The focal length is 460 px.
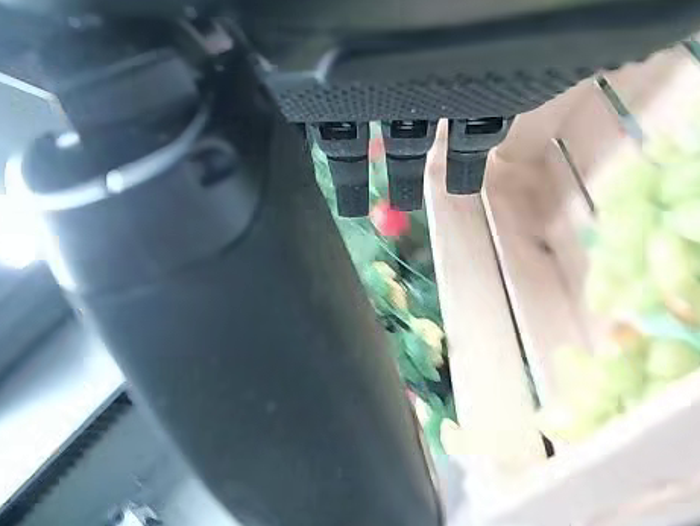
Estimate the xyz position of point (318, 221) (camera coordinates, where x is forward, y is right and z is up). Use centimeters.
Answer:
(6.5, -0.5, 0.6)

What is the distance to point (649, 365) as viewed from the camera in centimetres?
22.8

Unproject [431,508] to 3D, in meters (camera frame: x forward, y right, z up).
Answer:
(0.098, 0.017, -0.052)

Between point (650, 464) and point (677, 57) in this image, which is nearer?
point (650, 464)

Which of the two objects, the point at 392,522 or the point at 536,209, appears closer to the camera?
the point at 392,522

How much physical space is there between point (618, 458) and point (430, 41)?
168mm

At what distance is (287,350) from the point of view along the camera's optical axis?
6.3 cm

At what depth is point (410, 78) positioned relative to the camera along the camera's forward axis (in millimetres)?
62

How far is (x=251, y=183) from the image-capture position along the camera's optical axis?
0.177 feet

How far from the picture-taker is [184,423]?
6.4 centimetres

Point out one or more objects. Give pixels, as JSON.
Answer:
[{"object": "green grapes", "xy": [687, 231]}]

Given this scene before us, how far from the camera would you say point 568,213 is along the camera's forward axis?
1.366 feet

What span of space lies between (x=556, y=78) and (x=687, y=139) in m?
0.20

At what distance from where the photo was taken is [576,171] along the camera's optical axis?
41.4 cm

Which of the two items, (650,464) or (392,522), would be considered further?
(650,464)

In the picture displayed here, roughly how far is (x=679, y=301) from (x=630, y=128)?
220 millimetres

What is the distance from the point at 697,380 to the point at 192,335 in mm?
143

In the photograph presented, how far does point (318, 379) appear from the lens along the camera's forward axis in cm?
6.8
